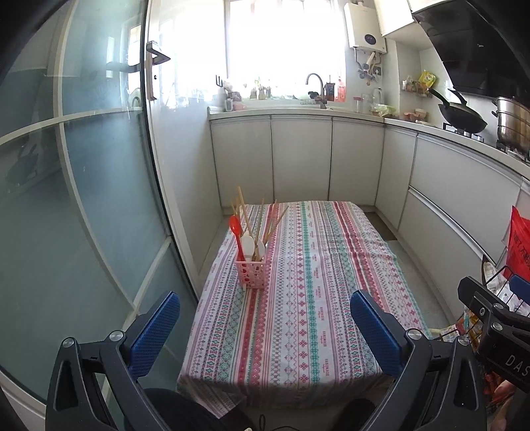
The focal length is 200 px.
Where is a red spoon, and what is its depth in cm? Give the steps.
Location: (234, 223)
Edge pixels: (232, 215), (243, 260)
Size in pixels = √((243 − 232)² + (260 − 215)²) = 46 px
True size ≈ 12.1 cm
Distance from the camera = focal length × true size / size in pixels = 200 × 12.1 / 46 = 52.6 cm
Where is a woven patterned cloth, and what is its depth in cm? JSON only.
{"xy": [288, 344], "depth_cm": 40.2}
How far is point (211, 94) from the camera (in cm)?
115.0
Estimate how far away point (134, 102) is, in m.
0.320
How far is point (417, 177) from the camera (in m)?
0.873
